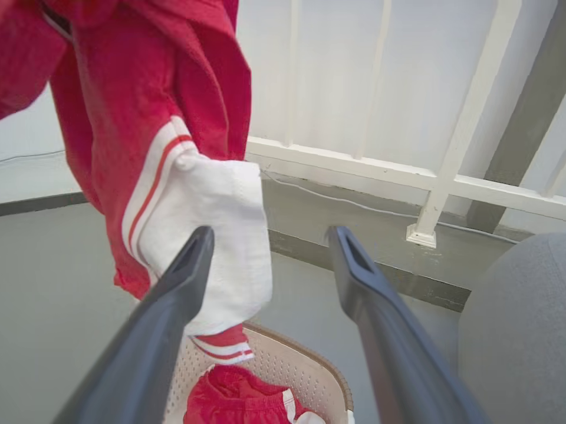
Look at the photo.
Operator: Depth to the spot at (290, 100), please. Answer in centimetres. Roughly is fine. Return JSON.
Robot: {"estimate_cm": 74}
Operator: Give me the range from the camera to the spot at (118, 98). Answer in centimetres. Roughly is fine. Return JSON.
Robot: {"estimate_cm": 13}
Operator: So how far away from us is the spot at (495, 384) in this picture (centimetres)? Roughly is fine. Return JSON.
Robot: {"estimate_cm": 35}
